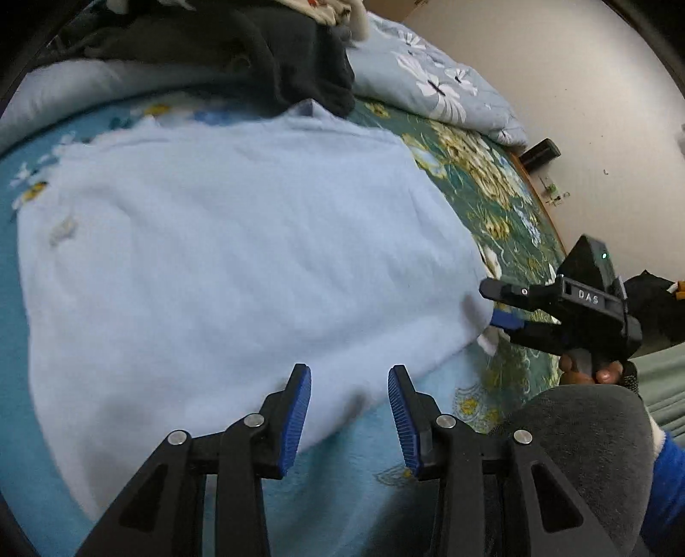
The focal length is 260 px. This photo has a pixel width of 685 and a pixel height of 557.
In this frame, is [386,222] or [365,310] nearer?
[365,310]

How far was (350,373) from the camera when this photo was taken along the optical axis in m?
0.150

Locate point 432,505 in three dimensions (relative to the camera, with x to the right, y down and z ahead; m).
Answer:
(0.066, 0.157, 0.147)

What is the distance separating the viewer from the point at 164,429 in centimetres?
9.3

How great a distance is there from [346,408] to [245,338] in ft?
0.225

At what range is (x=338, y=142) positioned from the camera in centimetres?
20.6

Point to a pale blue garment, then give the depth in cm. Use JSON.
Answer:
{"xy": [240, 240], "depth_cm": 14.0}

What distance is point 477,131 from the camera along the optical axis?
453 mm

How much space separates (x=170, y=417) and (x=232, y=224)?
0.368 feet

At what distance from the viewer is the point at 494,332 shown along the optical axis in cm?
25.1

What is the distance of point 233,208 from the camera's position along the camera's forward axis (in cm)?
14.5

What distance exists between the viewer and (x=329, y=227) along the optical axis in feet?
0.558

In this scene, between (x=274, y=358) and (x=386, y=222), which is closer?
(x=274, y=358)

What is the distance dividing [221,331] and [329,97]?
22.1cm

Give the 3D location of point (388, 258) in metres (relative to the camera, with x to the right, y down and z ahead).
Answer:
(0.030, -0.029, 0.184)

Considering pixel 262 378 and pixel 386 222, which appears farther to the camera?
pixel 386 222

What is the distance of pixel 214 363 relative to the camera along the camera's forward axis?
0.379 ft

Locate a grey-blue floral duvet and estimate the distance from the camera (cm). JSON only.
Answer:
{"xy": [433, 86], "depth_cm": 36.5}

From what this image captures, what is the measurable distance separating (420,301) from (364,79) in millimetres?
289
